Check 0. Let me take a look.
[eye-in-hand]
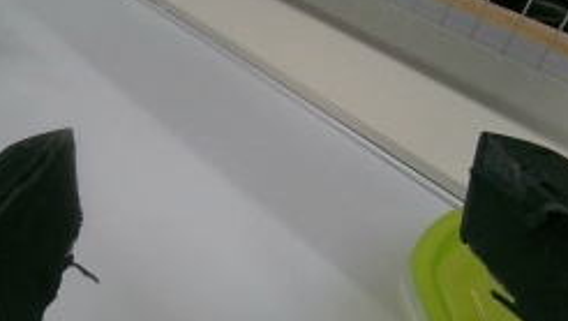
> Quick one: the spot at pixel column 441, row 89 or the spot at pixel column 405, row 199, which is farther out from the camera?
The spot at pixel column 441, row 89
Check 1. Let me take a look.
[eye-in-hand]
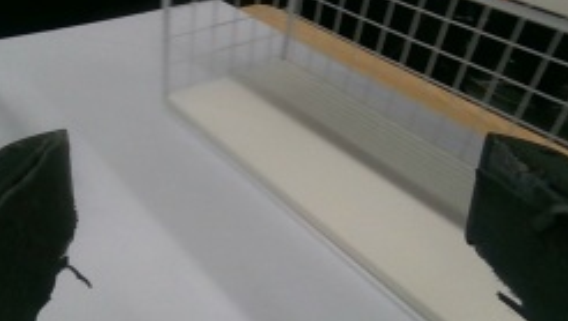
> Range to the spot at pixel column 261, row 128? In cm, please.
About 43.5 centimetres
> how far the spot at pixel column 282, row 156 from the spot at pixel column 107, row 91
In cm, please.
About 19.5 centimetres
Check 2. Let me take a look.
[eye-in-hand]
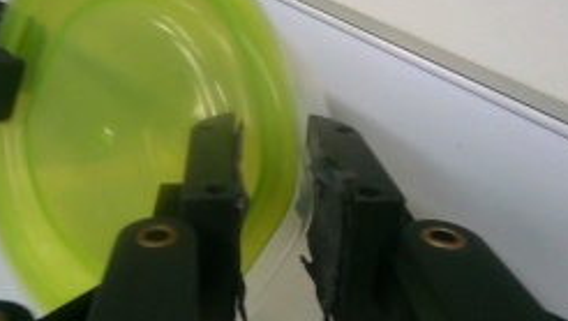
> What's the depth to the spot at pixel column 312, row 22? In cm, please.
About 22.4 centimetres
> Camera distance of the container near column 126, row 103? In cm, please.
About 12.6 centimetres
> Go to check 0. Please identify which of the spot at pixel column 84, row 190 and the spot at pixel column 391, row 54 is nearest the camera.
The spot at pixel column 84, row 190
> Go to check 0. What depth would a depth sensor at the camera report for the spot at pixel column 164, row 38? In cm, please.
About 36.7 centimetres
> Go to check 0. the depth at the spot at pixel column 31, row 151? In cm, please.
About 7.8 centimetres
